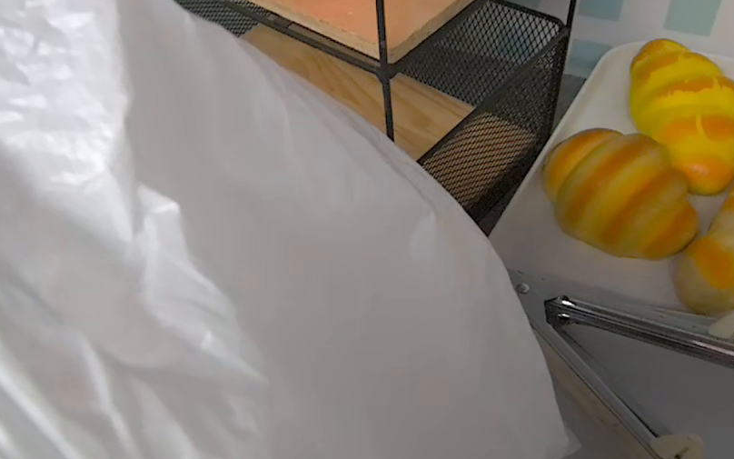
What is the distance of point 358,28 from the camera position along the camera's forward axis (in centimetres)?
27.9

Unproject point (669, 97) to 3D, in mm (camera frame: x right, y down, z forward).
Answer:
(188, -80, 427)

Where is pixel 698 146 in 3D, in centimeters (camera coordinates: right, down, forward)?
(19.4, -4.8, 40.7)

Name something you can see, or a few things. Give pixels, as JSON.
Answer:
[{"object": "film", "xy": [16, 244]}]

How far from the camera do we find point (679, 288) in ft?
1.23

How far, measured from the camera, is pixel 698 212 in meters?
0.40

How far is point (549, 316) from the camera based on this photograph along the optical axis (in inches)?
13.31

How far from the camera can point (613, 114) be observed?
463 mm

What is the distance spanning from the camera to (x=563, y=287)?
1.210 ft

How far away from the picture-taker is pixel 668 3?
482 millimetres

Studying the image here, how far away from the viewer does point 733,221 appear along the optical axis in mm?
368
